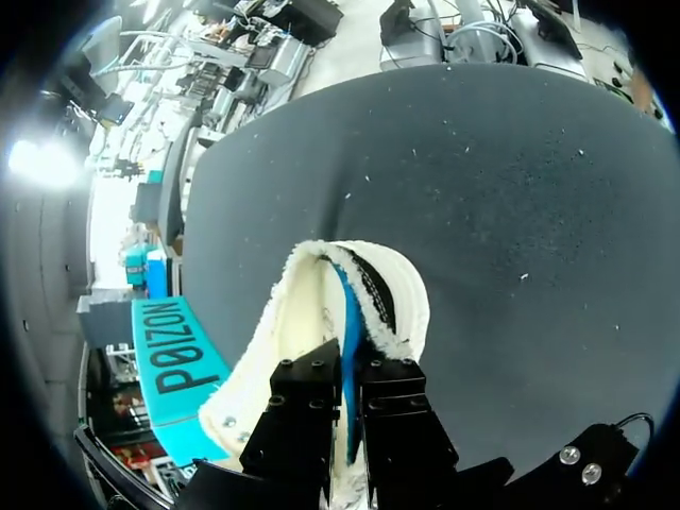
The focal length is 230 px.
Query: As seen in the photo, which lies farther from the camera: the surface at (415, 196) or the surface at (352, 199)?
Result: The surface at (352, 199)
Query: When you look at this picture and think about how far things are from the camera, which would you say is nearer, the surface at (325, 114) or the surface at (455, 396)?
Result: The surface at (455, 396)
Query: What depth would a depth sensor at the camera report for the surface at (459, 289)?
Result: Roughly 4.1 inches
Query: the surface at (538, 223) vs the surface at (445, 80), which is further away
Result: The surface at (445, 80)
